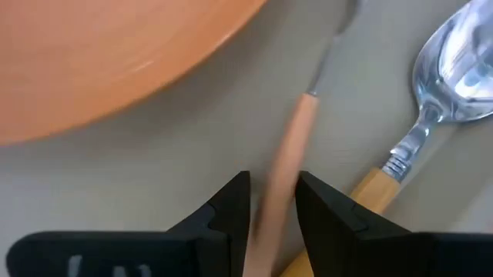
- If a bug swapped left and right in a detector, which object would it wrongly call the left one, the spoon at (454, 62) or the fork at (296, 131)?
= the spoon
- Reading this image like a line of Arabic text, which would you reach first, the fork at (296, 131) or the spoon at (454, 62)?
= the spoon
